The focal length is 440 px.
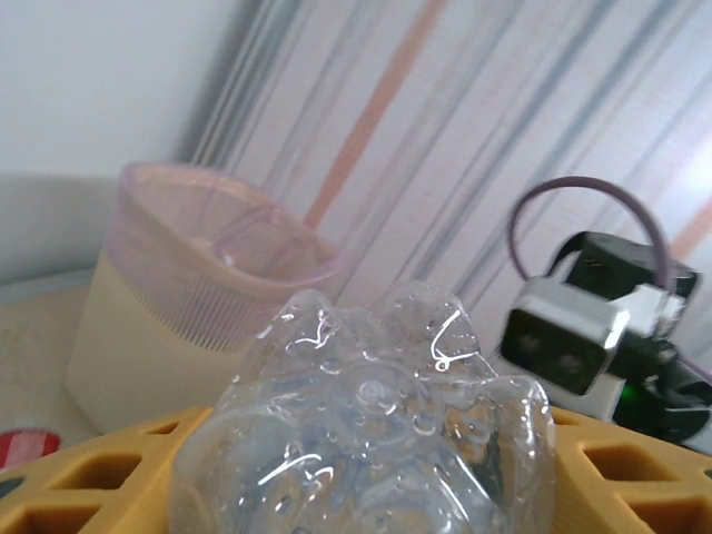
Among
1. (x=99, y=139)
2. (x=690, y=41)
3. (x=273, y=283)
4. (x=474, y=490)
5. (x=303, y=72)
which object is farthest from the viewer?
(x=303, y=72)

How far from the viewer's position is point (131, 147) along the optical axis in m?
0.78

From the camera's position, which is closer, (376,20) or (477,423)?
(477,423)

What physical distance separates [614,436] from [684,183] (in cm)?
73.1

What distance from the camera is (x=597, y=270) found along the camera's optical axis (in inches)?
9.61

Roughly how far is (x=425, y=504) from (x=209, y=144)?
88.8 centimetres

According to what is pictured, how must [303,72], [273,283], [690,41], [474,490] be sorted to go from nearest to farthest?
1. [474,490]
2. [273,283]
3. [690,41]
4. [303,72]

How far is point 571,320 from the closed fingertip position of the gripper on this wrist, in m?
0.12

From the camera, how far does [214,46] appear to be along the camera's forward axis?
799 mm

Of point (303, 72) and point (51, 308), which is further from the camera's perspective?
point (303, 72)

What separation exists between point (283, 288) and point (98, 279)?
0.740 ft

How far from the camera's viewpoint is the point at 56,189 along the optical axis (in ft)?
2.30

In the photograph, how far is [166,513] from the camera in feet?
0.22

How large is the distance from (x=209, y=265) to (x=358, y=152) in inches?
17.48

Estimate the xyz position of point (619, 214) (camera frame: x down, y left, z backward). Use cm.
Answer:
(-7.7, -41.4, -66.6)

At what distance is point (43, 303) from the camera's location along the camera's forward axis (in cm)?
65.9

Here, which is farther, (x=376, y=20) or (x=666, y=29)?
(x=376, y=20)

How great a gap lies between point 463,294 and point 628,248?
50.5 cm

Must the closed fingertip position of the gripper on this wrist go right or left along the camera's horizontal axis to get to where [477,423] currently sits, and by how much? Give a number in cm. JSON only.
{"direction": "right", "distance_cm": 1.7}

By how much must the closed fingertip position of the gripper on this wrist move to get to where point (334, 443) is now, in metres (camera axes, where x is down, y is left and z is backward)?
(-0.010, 0.003, 0.036)

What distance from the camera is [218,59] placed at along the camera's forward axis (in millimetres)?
828

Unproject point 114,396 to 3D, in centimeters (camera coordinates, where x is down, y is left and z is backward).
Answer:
(15.6, 28.0, -50.7)

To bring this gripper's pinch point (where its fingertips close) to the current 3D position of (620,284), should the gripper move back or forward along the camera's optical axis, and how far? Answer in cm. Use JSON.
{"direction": "forward", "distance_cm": 14.2}

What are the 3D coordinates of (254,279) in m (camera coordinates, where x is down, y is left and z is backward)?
(0.015, 0.094, -0.419)

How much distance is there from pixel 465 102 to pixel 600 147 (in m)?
0.22

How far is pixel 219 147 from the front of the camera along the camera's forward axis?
854mm

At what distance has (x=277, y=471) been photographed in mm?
56
